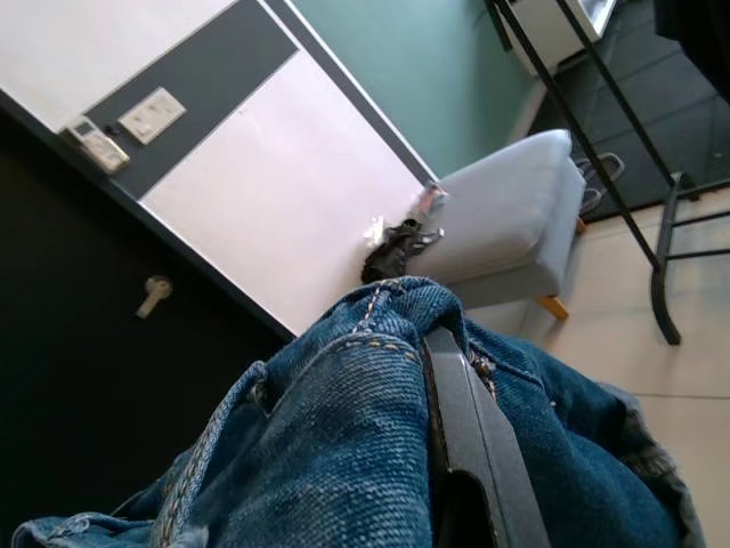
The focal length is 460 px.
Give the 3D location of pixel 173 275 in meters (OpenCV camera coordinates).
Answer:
(-0.481, 0.026, 1.171)

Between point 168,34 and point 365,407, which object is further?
point 168,34

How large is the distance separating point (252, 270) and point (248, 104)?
0.46 m

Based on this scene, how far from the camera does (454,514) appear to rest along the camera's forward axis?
6.3cm

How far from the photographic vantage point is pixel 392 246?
52.06 inches

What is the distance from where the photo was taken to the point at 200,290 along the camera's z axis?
119.1 centimetres

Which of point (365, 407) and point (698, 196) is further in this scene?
point (698, 196)

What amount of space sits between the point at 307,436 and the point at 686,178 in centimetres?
139.7

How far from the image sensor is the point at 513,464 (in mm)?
69

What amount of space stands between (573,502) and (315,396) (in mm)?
67

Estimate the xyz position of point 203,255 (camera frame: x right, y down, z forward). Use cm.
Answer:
(-40.2, -2.6, 116.0)

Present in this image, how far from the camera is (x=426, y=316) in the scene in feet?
0.32

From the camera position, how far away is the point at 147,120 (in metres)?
1.13

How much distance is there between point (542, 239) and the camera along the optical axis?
3.498 ft

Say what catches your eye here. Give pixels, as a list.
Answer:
- dark door (104,378)

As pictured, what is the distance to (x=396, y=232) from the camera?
1.35 meters

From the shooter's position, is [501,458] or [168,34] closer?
[501,458]

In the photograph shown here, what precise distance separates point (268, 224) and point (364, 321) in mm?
1207
